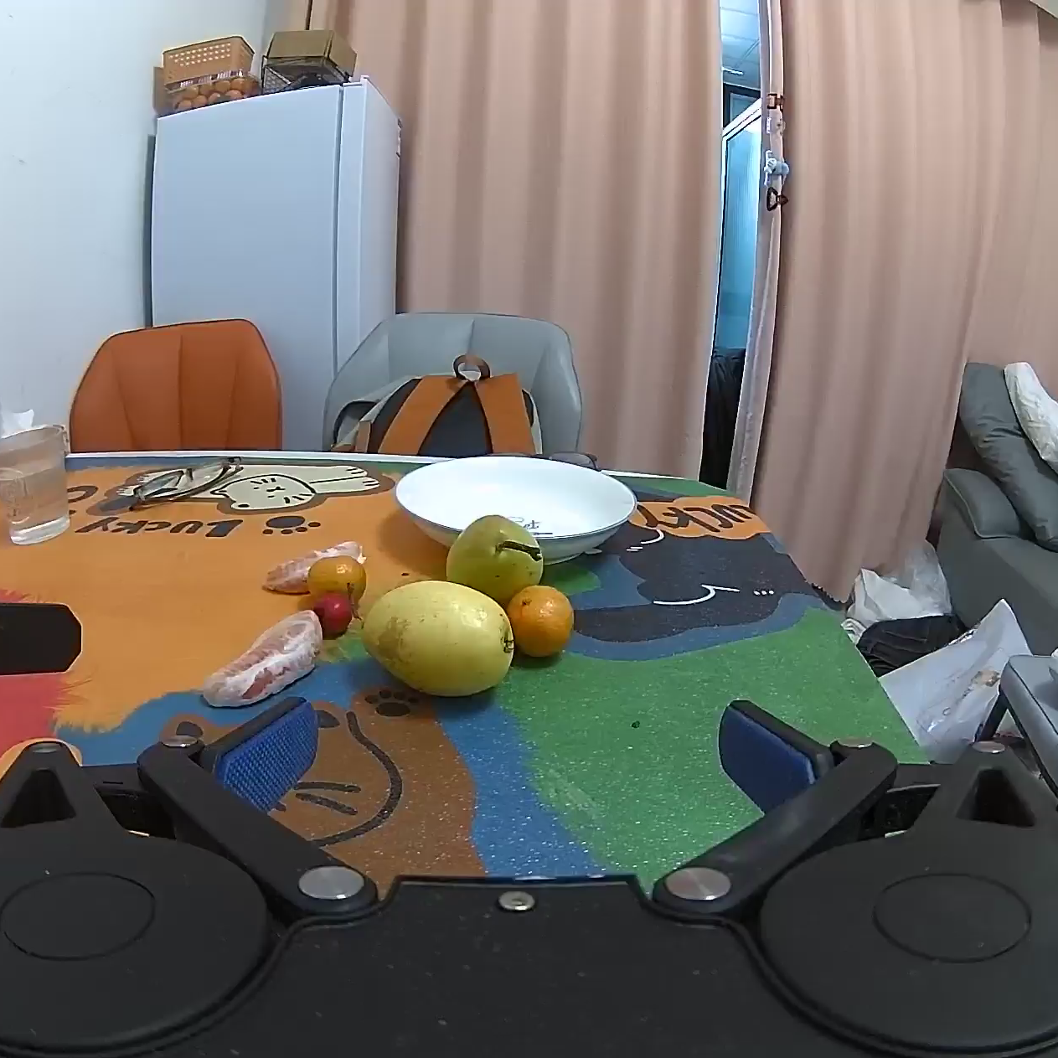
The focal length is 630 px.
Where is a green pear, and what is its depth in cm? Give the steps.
Position in the image: (496, 557)
Endpoints: (456, 539), (540, 578)
Apparent span = sqrt((540 - 456)^2 + (578 - 539)^2) = 93 px
Actual span ≈ 5.6 cm
Distance from the camera = focal length * actual span / apparent span = 630 * 5.6 / 93 = 37.9 cm
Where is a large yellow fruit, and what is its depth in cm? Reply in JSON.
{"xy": [440, 637], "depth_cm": 30.3}
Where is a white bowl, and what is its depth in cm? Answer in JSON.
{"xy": [570, 508], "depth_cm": 57.4}
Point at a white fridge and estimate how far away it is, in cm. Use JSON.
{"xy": [272, 206], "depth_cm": 114.5}
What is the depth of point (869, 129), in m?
1.324
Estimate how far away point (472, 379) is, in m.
1.040
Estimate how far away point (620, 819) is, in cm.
25.6
